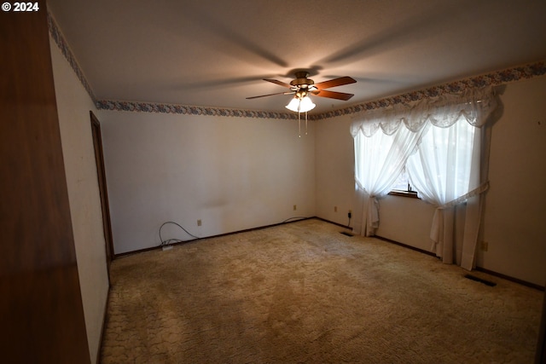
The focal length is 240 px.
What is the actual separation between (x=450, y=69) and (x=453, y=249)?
218 cm

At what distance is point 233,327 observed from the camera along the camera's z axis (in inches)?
79.9

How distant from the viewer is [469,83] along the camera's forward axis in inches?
111

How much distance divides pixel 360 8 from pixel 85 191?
8.00 feet

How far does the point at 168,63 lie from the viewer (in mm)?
2158

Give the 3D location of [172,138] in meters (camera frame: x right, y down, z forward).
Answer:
(-1.62, -0.70, 3.86)

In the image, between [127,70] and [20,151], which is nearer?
[20,151]

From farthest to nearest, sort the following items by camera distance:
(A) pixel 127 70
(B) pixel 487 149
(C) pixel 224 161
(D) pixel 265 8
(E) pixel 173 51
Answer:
1. (C) pixel 224 161
2. (B) pixel 487 149
3. (A) pixel 127 70
4. (E) pixel 173 51
5. (D) pixel 265 8

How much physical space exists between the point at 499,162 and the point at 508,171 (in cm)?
13

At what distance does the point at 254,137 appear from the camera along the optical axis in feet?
15.0

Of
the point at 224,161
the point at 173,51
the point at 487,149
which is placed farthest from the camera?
the point at 224,161

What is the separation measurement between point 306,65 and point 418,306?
2526 mm

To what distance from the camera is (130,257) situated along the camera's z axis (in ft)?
11.6

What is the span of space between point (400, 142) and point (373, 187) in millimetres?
824

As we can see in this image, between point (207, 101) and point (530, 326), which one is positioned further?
point (207, 101)

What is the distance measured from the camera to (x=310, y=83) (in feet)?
7.80

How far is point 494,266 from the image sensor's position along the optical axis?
2.78 metres

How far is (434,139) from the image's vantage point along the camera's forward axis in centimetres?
314

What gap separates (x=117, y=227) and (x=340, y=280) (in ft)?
10.6

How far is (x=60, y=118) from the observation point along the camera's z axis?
1414mm

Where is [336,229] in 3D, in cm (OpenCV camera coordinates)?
(121, 91, 457)

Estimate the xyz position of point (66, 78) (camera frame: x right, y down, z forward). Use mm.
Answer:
(-1437, -726, 1668)

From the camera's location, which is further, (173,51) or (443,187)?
(443,187)
